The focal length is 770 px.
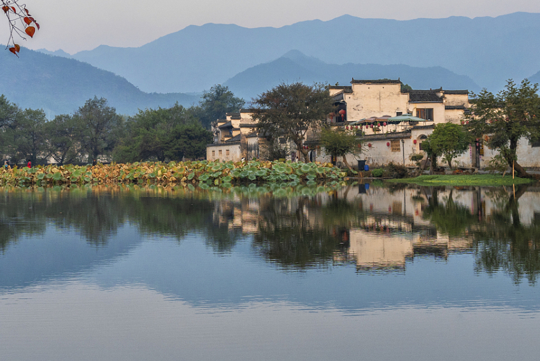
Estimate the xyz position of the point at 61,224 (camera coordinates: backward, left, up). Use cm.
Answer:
(-2203, 605, -128)

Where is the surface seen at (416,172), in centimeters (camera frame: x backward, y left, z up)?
(-5337, -955, 65)

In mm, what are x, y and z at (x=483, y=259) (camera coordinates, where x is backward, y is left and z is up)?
(-14946, -3795, -1382)

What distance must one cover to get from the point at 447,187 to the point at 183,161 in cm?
3042

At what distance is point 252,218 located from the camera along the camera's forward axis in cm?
2397

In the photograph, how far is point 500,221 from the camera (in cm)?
2199

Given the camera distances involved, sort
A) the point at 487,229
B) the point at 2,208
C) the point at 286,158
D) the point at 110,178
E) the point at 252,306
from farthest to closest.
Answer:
1. the point at 286,158
2. the point at 110,178
3. the point at 2,208
4. the point at 487,229
5. the point at 252,306

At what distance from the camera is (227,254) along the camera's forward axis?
15.7 m

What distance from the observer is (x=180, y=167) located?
181ft

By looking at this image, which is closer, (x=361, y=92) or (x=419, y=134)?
(x=419, y=134)

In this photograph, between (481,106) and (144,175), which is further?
(144,175)

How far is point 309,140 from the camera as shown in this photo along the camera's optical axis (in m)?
64.2

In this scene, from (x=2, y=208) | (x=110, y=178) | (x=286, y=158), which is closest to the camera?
(x=2, y=208)

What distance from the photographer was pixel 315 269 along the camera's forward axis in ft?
44.6

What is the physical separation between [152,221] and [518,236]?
1015 centimetres

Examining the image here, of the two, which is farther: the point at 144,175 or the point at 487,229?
the point at 144,175

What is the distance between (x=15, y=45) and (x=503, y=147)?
41395 millimetres

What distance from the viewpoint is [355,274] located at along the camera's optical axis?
13.1 meters

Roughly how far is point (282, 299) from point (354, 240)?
7.05 meters

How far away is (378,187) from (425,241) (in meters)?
25.5

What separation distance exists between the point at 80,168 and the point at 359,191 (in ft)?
90.1

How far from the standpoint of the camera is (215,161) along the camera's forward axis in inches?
2320

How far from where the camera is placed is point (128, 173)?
55393 mm
